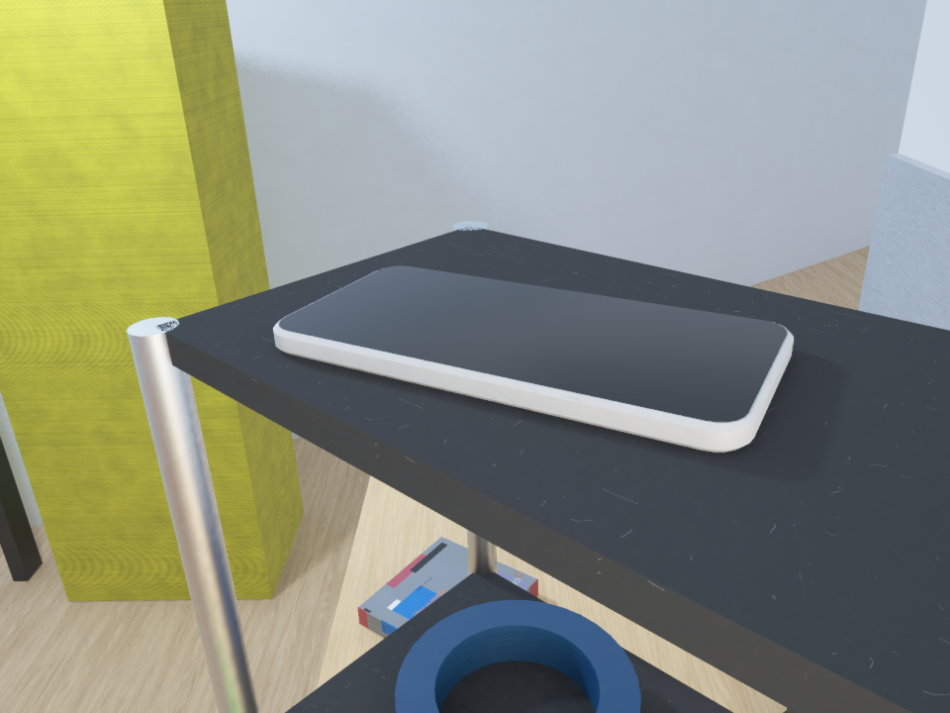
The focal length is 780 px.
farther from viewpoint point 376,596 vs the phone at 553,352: point 376,596
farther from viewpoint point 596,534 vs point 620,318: point 620,318
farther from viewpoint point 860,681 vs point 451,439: point 451,439
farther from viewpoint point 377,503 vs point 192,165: point 192,165
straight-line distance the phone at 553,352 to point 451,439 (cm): 4.5
